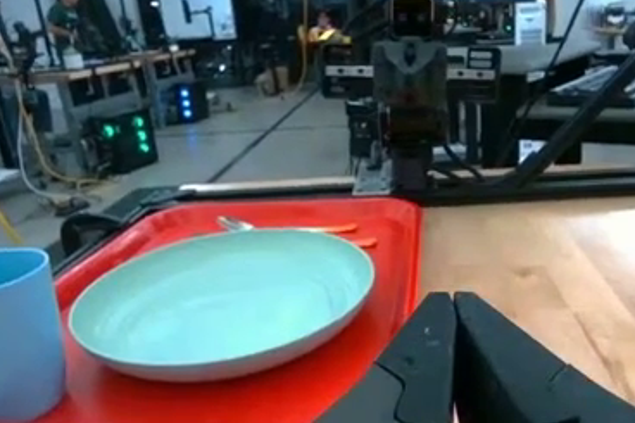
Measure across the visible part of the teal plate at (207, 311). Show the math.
Physical size ≈ 23.7 cm
Edge pixels: (72, 331), (373, 281)
Apparent size = √((373 - 72)² + (331 - 281)²) = 305 px
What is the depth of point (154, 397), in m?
0.390
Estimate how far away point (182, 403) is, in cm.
38.2
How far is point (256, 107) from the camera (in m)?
6.380
